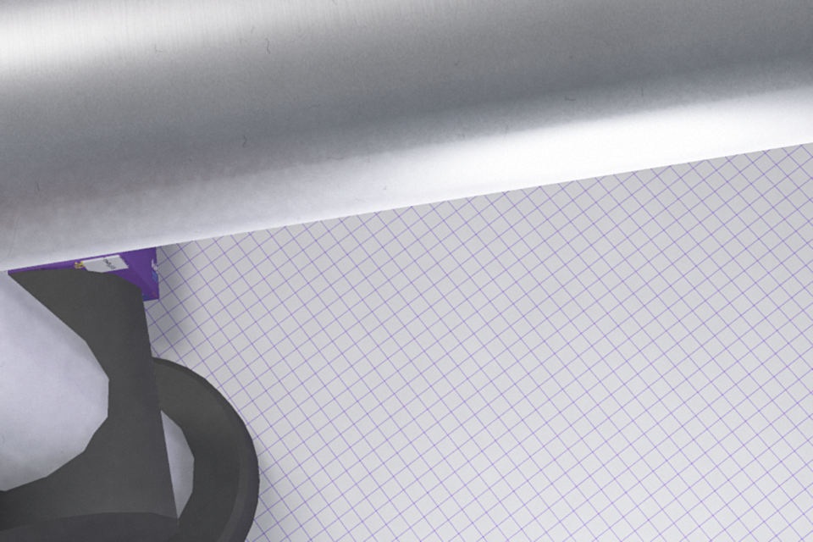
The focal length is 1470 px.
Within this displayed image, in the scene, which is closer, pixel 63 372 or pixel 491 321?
pixel 63 372

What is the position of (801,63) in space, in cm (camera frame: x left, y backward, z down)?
(-10.5, -39.0, -5.5)

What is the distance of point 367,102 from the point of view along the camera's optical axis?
380 millimetres

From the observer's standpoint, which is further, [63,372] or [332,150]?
[63,372]

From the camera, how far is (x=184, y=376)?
31.38 inches

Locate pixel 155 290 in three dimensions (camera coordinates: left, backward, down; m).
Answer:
(0.144, -0.844, 0.011)

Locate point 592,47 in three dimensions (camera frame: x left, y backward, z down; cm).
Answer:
(-4.8, -38.2, -5.8)

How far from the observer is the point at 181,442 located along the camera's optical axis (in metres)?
0.766

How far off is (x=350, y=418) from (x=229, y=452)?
0.240 feet

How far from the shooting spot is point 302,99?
0.378m

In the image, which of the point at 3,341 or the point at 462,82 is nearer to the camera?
the point at 462,82

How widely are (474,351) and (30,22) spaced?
0.473 m

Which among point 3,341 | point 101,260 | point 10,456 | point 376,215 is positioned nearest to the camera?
point 3,341

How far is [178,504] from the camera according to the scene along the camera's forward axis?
2.500ft

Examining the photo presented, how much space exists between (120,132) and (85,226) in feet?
0.103

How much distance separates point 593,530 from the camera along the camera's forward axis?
2.550 feet

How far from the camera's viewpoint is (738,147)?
417 millimetres

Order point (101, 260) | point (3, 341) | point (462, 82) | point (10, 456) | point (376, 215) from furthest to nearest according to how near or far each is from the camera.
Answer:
point (376, 215), point (101, 260), point (10, 456), point (3, 341), point (462, 82)

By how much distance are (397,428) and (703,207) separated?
213 millimetres

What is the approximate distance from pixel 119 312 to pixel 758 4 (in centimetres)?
37.2

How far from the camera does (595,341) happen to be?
2.666ft

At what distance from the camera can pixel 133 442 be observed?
0.644m
